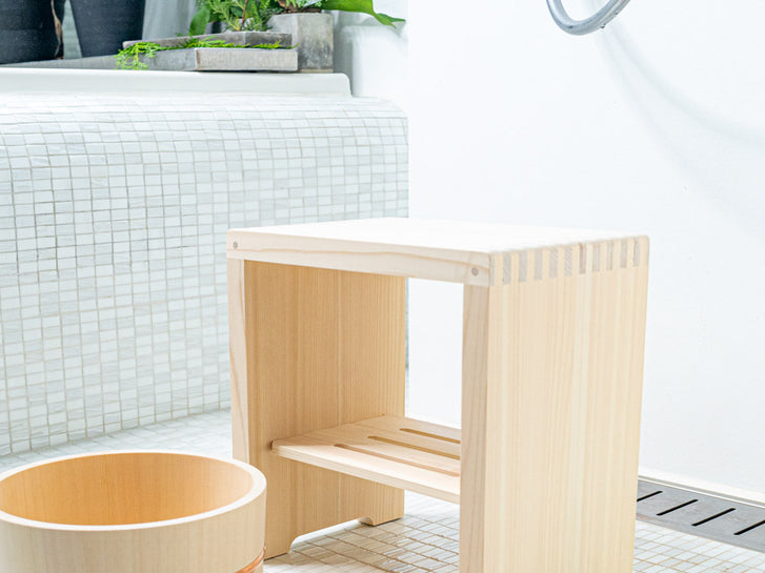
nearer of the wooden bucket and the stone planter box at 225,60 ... wooden bucket
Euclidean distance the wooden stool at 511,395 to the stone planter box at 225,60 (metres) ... 1.09
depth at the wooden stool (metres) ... 1.28
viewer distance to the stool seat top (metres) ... 1.27
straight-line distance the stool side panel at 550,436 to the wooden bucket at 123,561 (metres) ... 0.36
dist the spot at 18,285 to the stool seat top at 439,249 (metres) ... 0.70
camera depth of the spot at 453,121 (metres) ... 1.85
